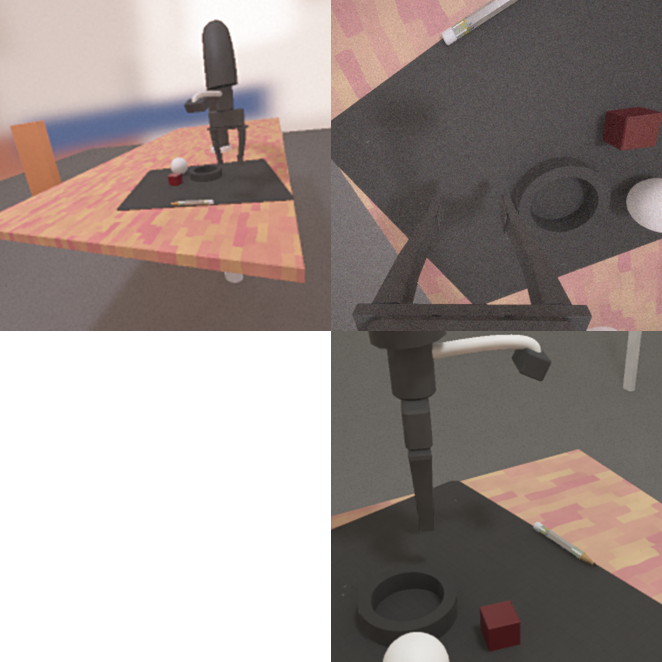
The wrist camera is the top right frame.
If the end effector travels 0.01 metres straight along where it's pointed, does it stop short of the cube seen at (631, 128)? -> yes
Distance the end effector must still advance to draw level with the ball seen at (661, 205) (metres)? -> around 0.007 metres
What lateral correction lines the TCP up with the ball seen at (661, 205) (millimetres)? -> right 188 millimetres
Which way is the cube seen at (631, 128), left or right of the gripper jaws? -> right
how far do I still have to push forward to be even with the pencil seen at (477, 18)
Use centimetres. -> around 4.4 centimetres
